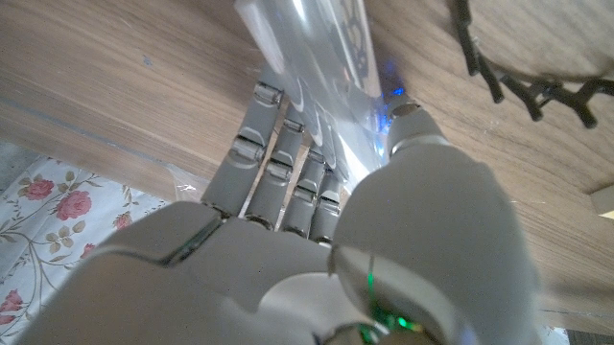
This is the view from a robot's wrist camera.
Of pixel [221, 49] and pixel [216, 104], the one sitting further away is pixel [216, 104].
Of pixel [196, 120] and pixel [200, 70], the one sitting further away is pixel [196, 120].
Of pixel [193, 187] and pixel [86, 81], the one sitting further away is pixel [193, 187].
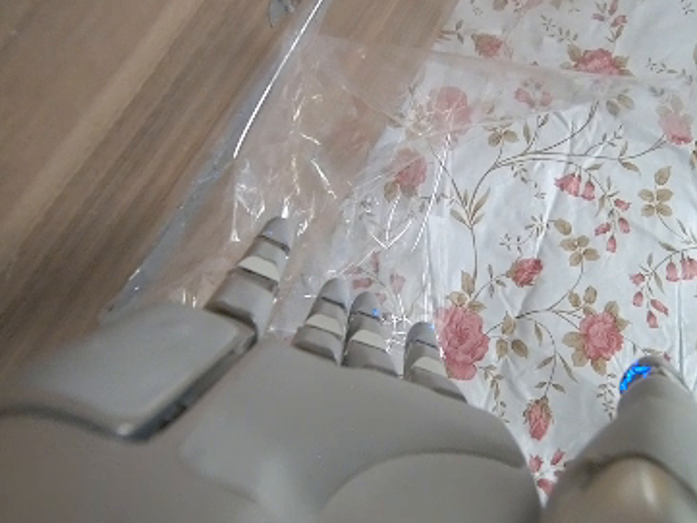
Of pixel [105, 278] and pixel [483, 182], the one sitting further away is pixel [483, 182].
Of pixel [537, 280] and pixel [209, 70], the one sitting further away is pixel [537, 280].
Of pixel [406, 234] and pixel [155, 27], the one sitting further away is pixel [406, 234].
